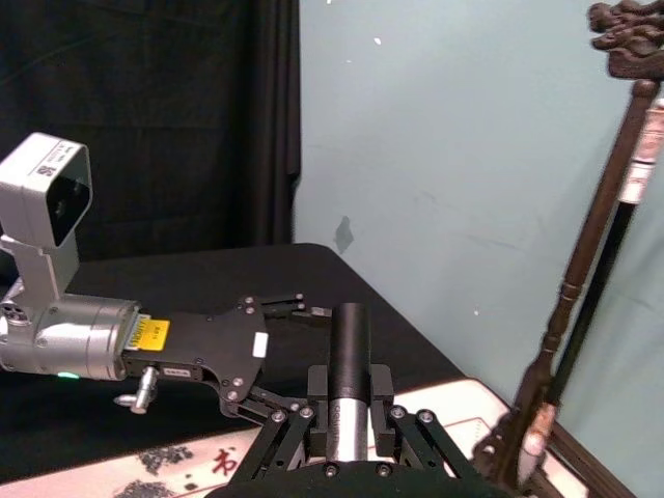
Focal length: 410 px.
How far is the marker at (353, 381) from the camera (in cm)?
16.0
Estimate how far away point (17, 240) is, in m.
0.199
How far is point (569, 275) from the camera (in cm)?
25.8
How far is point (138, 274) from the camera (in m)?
0.650
